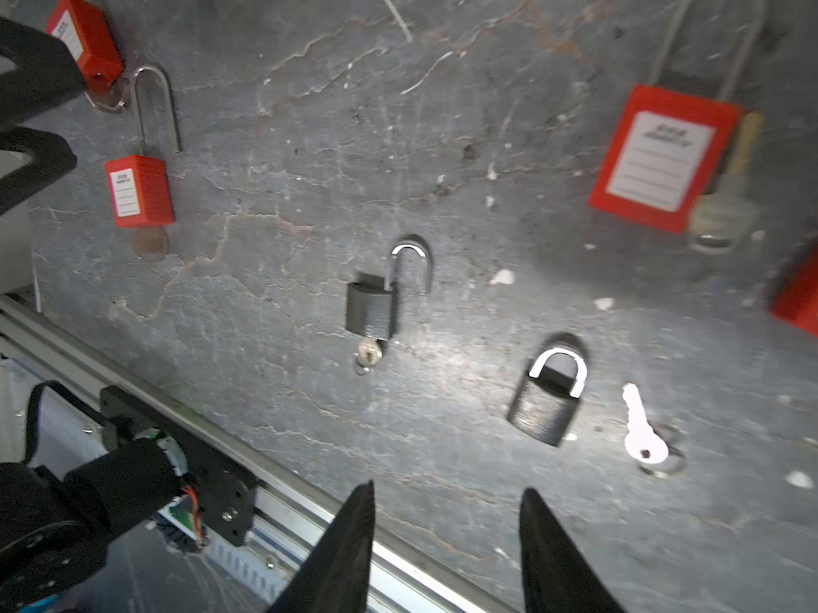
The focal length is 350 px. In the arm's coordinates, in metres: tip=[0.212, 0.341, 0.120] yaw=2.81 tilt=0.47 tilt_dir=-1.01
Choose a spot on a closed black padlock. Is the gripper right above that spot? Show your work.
Closed black padlock: pixel (547, 409)
Where the gripper would land: (514, 367)
Offset right in the picture ≈ 0.020 m
Offset up in the picture ≈ -0.015 m
Picture right, in the arm's axes = (cos(yaw), sin(yaw)) = (cos(2.81), sin(2.81)) = (-0.946, 0.326)
Picture up, in the arm's axes = (-sin(yaw), cos(yaw)) = (-0.326, -0.946)
Move = offset right × picture right + offset up × picture up = 0.020 × (-0.946, 0.326) + (-0.015) × (-0.326, -0.946) = (-0.014, 0.021) m
Target = tip + move = (0.212, 0.341) + (-0.014, 0.021) = (0.198, 0.362) m
Length of the move = √((-0.014)² + 0.021²) = 0.025 m
Lined up (within 0.02 m)? 0.025 ≥ 0.02, so no
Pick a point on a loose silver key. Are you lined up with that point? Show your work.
Loose silver key: pixel (640, 429)
Where the gripper would land: (514, 367)
Offset right in the picture ≈ 0.065 m
Offset up in the picture ≈ -0.023 m
Picture right, in the arm's axes = (cos(yaw), sin(yaw)) = (cos(2.81), sin(2.81)) = (-0.946, 0.326)
Picture up, in the arm's axes = (-sin(yaw), cos(yaw)) = (-0.326, -0.946)
Move = offset right × picture right + offset up × picture up = 0.065 × (-0.946, 0.326) + (-0.023) × (-0.326, -0.946) = (-0.054, 0.043) m
Target = tip + move = (0.212, 0.341) + (-0.054, 0.043) = (0.158, 0.384) m
Length of the move = √((-0.054)² + 0.043²) = 0.069 m
Lined up (within 0.02 m)? 0.069 ≥ 0.02, so no
